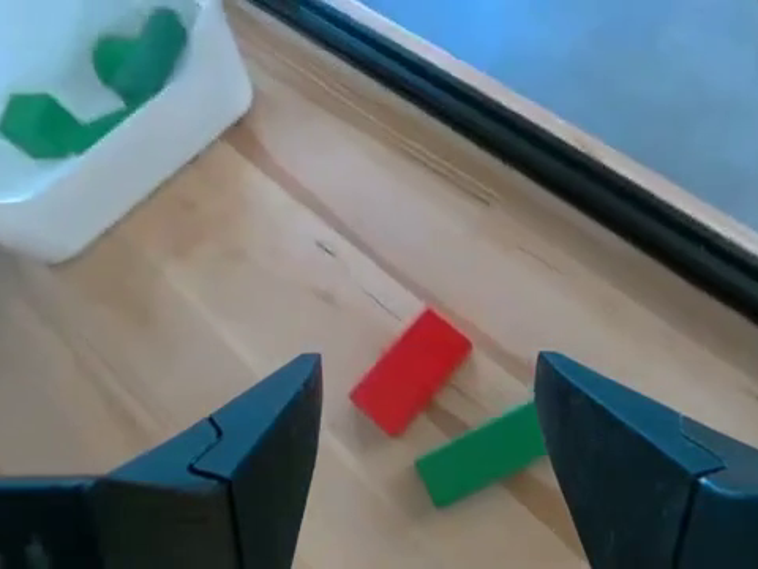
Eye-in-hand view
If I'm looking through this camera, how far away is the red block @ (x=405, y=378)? I'd say 9.9 inches.
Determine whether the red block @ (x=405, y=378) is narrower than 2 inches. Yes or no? yes
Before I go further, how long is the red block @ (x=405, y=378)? I'd put the red block @ (x=405, y=378) at 2.3 inches.
